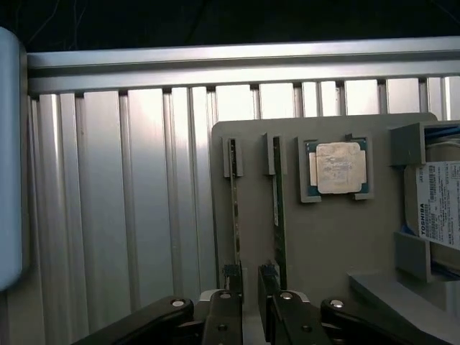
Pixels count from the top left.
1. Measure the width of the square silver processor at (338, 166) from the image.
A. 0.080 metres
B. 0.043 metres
B
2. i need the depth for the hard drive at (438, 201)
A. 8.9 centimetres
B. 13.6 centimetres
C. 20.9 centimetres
C
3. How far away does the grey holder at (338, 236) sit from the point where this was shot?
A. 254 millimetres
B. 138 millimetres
A
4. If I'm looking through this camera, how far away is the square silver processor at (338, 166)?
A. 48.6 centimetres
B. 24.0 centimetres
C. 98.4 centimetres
B
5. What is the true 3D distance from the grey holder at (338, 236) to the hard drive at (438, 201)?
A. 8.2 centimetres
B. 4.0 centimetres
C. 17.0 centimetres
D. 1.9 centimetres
A
